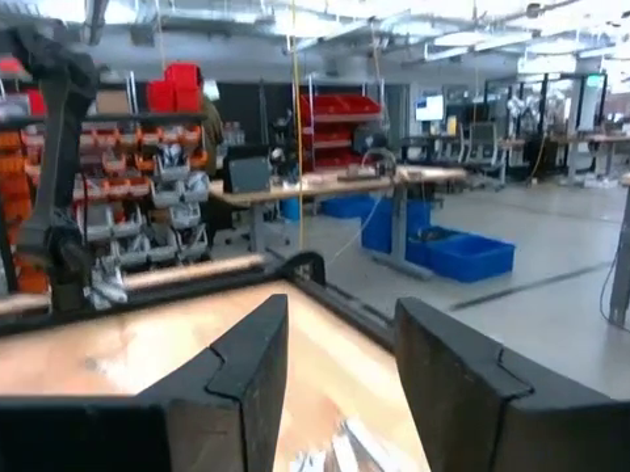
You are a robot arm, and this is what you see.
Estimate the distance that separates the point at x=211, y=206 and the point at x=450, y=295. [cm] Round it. 167cm
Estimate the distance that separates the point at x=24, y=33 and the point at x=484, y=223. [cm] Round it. 466cm
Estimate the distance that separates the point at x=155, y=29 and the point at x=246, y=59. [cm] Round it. 104cm
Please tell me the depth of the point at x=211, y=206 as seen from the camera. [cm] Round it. 250cm
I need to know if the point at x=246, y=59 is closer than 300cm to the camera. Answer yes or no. no
